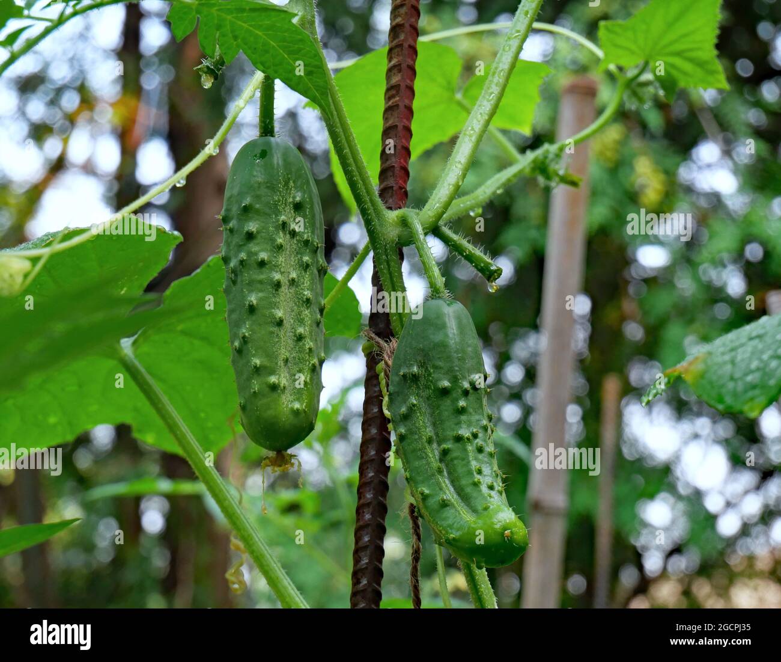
length the young cucumber fruit located at (x=273, y=290) please
No need to be exact. Answer: 109 mm
width of the young cucumber fruit located at (x=273, y=290)? No need to be exact. Answer: 33 mm
Say which is nearer to the lens: the young cucumber fruit located at (x=273, y=290) or the bamboo stake located at (x=557, y=354). Answer: the young cucumber fruit
